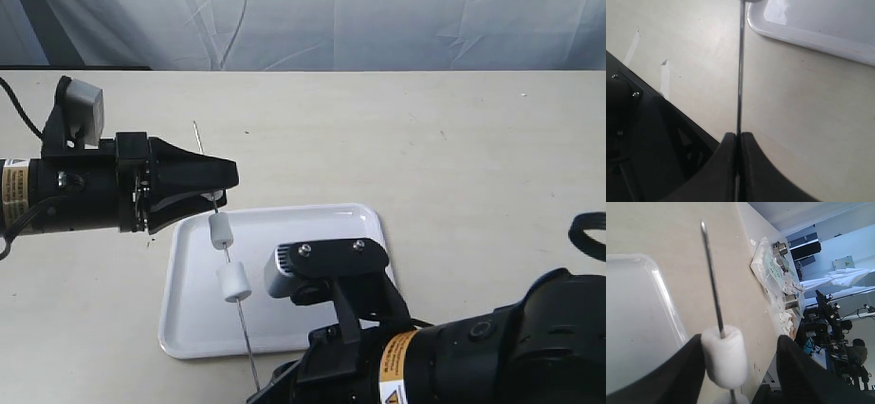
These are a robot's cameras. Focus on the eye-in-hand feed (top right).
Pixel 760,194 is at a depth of 2.5 in.
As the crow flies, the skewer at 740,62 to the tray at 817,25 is 3.8 in.
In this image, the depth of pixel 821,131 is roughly 8.1 in.
